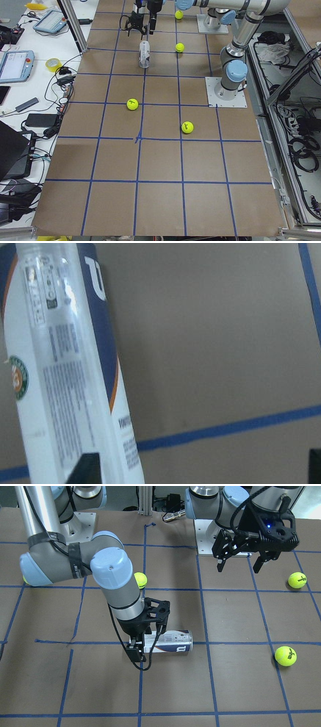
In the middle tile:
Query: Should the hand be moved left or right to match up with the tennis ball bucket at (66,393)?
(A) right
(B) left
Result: (B) left
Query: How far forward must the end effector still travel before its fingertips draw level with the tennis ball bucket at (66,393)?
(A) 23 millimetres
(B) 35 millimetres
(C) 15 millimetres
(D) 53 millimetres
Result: (D) 53 millimetres
